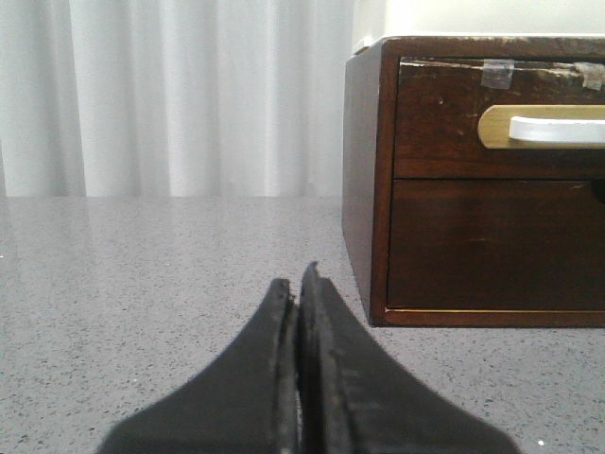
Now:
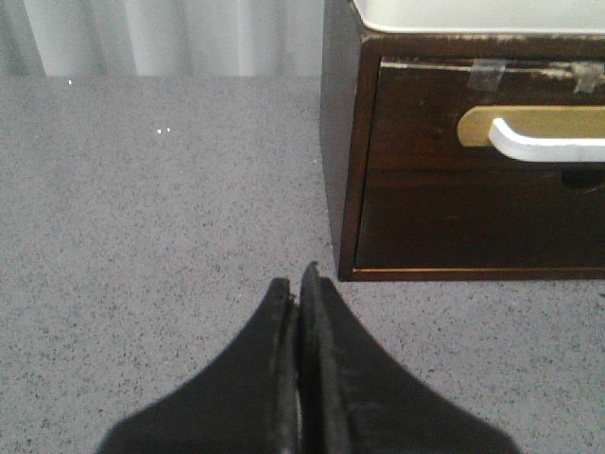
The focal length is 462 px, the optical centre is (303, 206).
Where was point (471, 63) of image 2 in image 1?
[482, 63]
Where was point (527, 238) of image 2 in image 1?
[571, 267]
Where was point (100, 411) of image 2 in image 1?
[91, 430]
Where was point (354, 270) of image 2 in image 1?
[386, 310]
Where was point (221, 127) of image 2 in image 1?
[246, 224]
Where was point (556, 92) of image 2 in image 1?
[565, 91]
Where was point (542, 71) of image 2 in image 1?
[548, 70]
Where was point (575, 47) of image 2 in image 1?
[574, 48]
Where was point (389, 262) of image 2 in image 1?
[425, 298]
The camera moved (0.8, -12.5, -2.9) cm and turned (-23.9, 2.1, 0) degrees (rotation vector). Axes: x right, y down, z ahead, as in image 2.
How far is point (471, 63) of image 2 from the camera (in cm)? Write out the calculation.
In image 1: (482, 63)
Lens distortion: small
With the camera's turn undone = (482, 63) rotated by (23.9, -2.1, 0) degrees = (507, -192)
Shift in y = -192 − 63 = -255 px
Pixels from centre = -192 − 206 = -398 px
Depth = (focal length × move down − pixels from centre × move ahead) ÷ shift = (462 × (-12.5) − (-398) × (-2.9)) ÷ (-255) = (-5775 − 1154.2) ÷ (-255) = -6929.2 ÷ (-255) = 27.2 cm
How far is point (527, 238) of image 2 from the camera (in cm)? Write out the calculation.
In image 1: (571, 267)
Lens distortion: small
With the camera's turn undone = (571, 267) rotated by (23.9, -2.1, 0) degrees = (557, 71)
Shift in y = 71 − 238 = -167 px
Pixels from centre = 71 − 206 = -135 px
Depth = (focal length × move down − pixels from centre × move ahead) ÷ shift = (462 × (-12.5) − (-135) × (-2.9)) ÷ (-167) = (-5775 − 391.5) ÷ (-167) = -6166.5 ÷ (-167) = 36.9 cm
